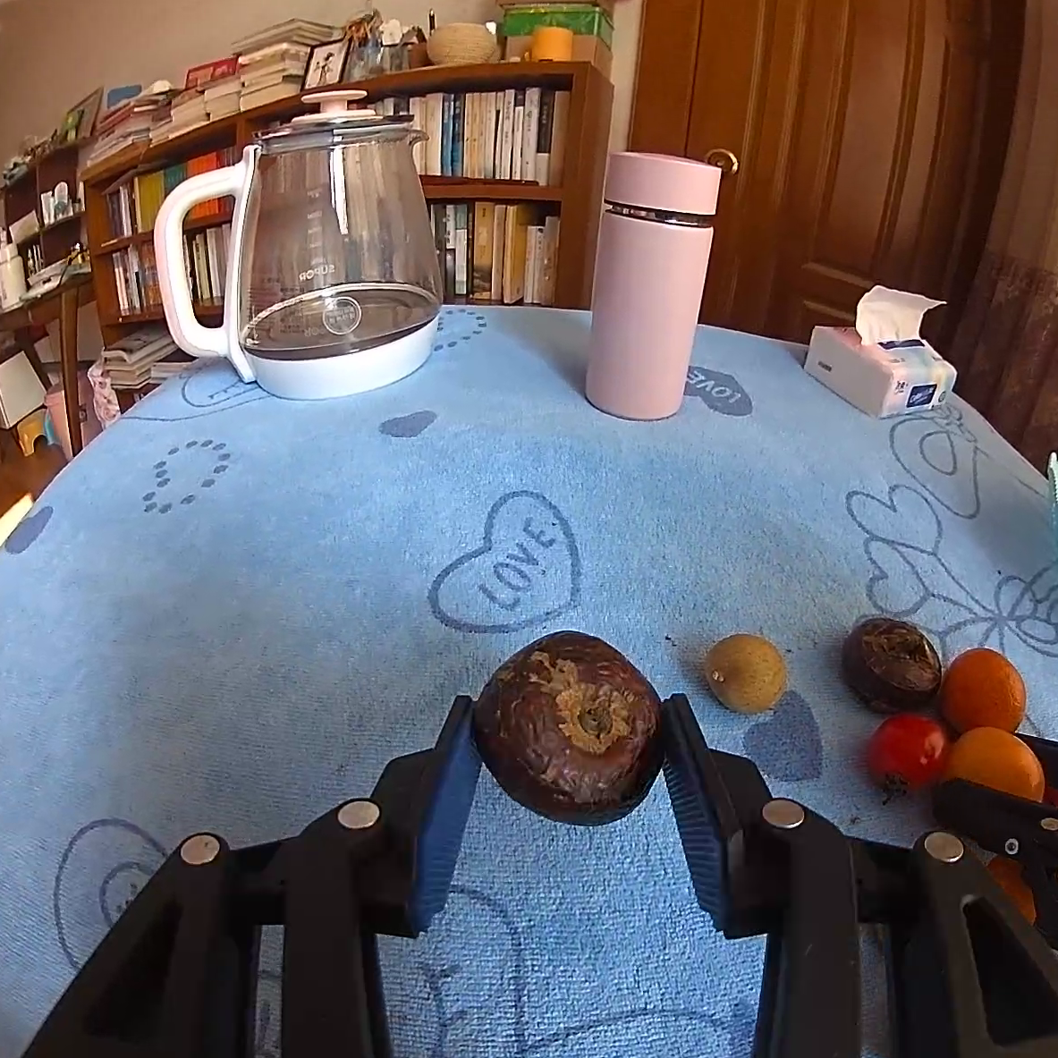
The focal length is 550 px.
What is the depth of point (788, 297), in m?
1.06
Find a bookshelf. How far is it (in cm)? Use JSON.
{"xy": [573, 198], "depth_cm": 87.2}
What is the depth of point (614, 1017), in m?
0.10
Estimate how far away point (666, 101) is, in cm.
83.6
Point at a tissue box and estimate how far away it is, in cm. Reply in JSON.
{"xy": [901, 376], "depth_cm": 36.3}
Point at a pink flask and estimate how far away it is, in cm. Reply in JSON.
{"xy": [657, 223], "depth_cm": 24.9}
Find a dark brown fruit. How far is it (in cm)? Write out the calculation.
Position in the image: (568, 715)
Opposite edges: (504, 662), (641, 800)
Apparent span = sqrt((641 - 504)^2 + (800 - 662)^2) = 194 px
Physical span ≈ 4.1 cm
Distance from the camera = focal length * physical span / apparent span = 550 * 4.1 / 194 = 11.6 cm
